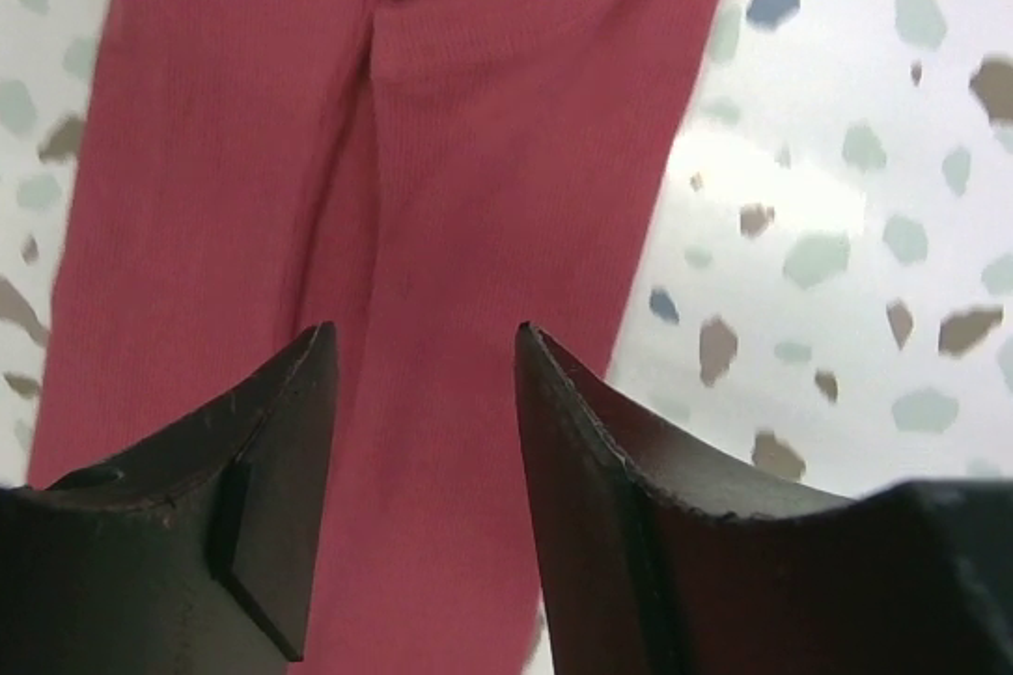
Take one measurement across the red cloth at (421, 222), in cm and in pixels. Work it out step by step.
Actual size ~ 17.6 cm
Opposite edges: (80, 158), (637, 264)
Size in the image = sqrt((637 - 80)**2 + (264 - 158)**2) = 567 px
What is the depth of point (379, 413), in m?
0.230
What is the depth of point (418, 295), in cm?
22.4
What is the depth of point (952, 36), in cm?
21.0
